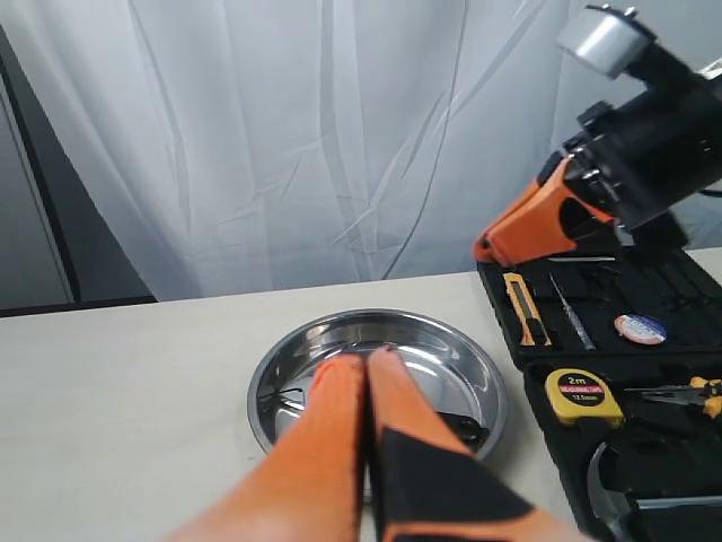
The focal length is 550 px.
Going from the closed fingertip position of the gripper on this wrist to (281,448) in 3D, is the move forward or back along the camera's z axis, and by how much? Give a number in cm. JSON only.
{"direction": "back", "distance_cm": 4.1}

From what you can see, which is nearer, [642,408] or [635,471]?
[635,471]

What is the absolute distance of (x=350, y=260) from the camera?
817 mm

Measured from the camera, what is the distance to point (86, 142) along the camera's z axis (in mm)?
718

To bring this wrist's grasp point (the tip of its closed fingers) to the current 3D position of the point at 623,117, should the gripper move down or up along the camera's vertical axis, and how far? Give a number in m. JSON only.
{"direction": "up", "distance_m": 0.104}

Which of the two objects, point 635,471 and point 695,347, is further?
point 695,347

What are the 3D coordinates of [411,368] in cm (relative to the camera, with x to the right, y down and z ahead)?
(5.5, 12.9, 58.7)

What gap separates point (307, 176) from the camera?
29.37 inches

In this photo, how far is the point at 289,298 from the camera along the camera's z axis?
2.314 ft

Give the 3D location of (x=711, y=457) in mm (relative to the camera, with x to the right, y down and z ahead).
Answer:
(290, 174, 461)

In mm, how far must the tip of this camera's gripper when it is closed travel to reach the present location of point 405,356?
490

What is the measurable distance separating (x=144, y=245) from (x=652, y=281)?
67.6 cm

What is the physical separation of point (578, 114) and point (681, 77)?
1.550 ft

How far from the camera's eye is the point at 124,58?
64.8 centimetres

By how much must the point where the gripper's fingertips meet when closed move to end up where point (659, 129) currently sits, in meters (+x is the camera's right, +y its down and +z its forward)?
(0.157, -0.094, 0.177)

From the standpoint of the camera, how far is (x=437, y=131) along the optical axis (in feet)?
2.418

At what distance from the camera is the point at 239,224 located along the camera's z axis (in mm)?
761

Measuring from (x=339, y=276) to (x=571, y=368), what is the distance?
0.376 metres

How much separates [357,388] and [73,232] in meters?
1.058

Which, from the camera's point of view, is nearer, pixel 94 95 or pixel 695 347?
pixel 695 347

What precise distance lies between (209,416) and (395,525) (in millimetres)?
511

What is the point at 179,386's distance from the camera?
56.7cm

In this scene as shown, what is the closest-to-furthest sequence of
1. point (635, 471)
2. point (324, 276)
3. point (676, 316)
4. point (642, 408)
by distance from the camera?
point (635, 471) → point (642, 408) → point (676, 316) → point (324, 276)

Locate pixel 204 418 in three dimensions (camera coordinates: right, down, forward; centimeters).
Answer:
(-14.6, 16.3, 52.9)

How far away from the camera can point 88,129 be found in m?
0.703

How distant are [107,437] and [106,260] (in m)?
0.594

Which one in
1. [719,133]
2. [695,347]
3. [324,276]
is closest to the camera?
[719,133]
